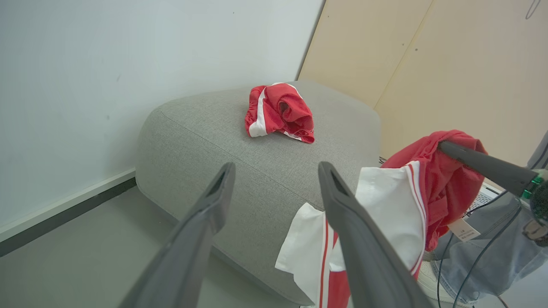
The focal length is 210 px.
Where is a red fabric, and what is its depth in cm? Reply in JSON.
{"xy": [451, 182], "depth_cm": 24.9}
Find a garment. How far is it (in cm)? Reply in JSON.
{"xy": [278, 111], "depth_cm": 46.3}
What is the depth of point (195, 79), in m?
0.72
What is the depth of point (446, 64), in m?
1.04
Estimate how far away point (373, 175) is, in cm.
24.5
